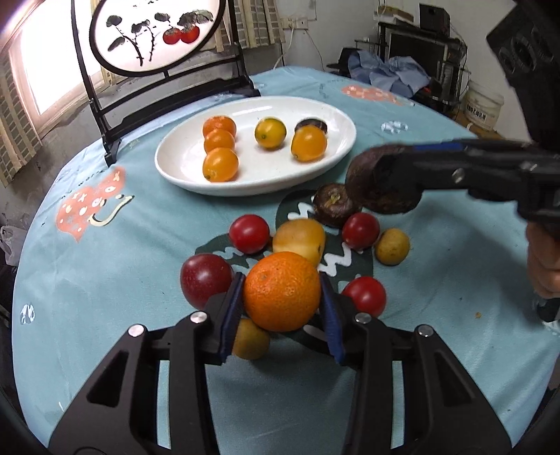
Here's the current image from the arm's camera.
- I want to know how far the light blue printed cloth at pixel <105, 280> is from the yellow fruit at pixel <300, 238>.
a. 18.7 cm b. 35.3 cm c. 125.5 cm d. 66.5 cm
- a
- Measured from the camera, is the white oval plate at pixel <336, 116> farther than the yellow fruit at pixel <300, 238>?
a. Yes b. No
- a
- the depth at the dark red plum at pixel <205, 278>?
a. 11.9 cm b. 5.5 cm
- a
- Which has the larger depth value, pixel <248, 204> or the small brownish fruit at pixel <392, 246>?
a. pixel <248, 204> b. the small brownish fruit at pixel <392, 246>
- a
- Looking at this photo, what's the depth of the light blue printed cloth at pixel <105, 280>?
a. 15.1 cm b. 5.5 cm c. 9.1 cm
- a
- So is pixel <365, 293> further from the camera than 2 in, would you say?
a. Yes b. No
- a
